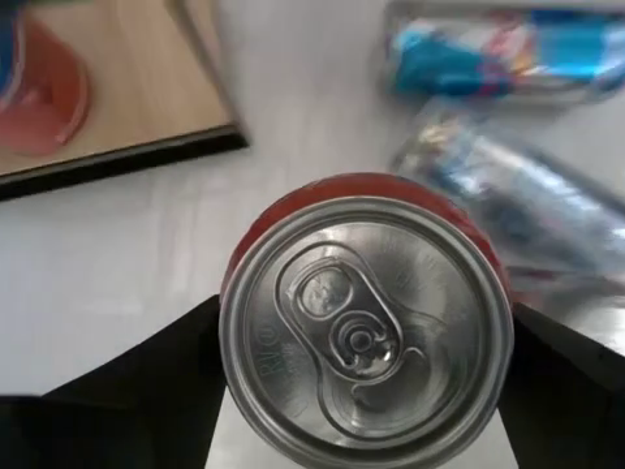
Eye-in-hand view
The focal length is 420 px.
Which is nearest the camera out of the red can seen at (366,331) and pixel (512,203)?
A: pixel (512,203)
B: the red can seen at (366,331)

B: the red can seen at (366,331)

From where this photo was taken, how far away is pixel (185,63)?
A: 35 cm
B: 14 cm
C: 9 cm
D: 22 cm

D: 22 cm

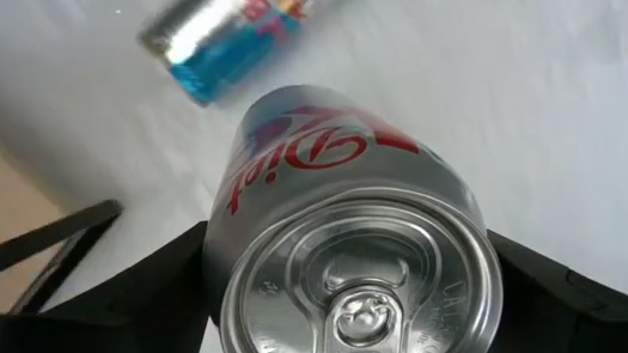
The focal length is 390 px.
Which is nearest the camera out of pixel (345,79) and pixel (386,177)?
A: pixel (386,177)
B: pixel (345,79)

A: pixel (386,177)

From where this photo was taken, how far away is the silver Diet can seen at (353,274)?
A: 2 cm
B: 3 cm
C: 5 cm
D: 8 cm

D: 8 cm

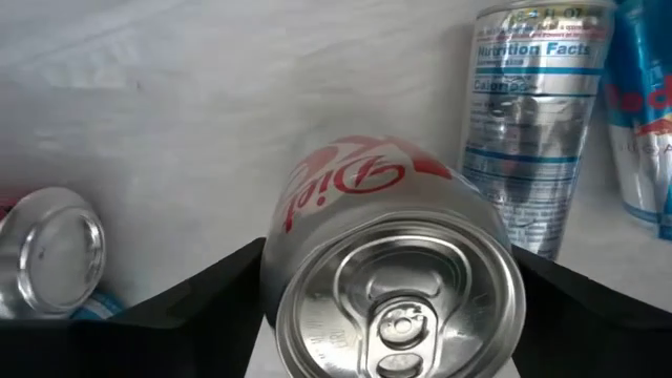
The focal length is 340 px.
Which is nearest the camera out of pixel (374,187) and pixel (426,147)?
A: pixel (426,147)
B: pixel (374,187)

B: pixel (374,187)

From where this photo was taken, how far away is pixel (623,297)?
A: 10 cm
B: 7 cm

B: 7 cm

